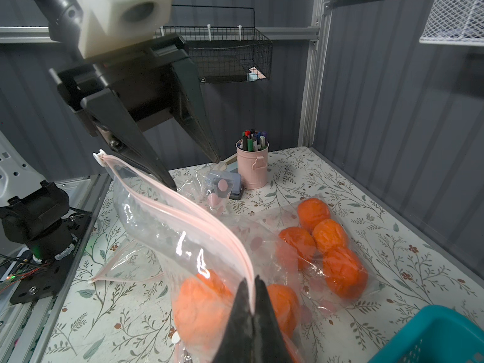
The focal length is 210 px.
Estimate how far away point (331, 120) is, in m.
0.754
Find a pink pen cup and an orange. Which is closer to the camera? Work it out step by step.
Pink pen cup: pixel (252, 161), depth ≈ 57.7 cm
Orange: pixel (314, 212), depth ≈ 44.9 cm
Comparison: 44.9 < 57.7
Closer to the camera: orange
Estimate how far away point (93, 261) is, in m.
0.422
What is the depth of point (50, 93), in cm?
56.3
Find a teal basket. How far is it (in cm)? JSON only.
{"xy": [439, 336], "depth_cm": 24.9}
